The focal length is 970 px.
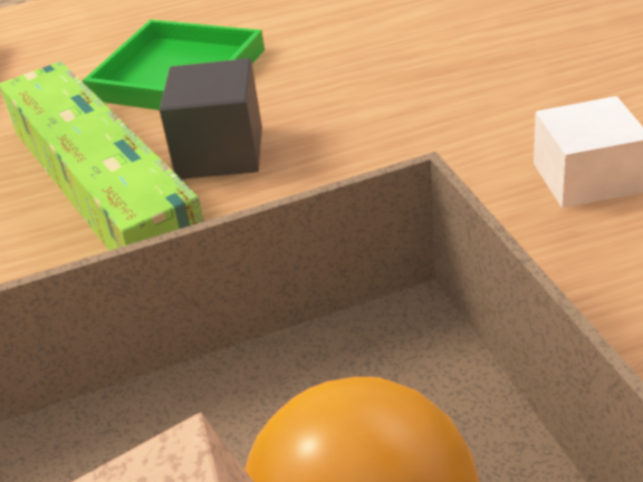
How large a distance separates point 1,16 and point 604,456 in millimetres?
630

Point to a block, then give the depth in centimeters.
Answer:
(212, 118), 55.2 centimeters

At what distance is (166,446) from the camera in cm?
25.3

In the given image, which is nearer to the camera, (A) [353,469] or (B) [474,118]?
(A) [353,469]

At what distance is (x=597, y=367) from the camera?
0.344 meters

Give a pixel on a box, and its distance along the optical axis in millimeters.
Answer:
(97, 158), 535 millimeters

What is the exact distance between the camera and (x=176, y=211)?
0.494 m

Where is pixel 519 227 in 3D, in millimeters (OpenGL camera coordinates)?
(103, 7, -513)

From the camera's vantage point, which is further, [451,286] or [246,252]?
[451,286]

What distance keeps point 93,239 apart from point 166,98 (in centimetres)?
9.2

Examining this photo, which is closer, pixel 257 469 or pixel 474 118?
pixel 257 469

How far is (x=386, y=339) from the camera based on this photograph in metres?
0.455

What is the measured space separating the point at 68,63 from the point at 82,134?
0.593ft

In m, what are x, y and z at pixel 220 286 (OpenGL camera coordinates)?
(-0.046, -0.020, -0.437)

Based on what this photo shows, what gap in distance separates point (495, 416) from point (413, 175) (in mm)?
111

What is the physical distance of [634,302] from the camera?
462 mm

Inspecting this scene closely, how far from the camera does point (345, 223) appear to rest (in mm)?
443

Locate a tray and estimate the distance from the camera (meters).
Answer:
[162,49], 0.709 meters

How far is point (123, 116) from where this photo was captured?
25.42 inches

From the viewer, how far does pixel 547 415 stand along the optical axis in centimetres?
40.1
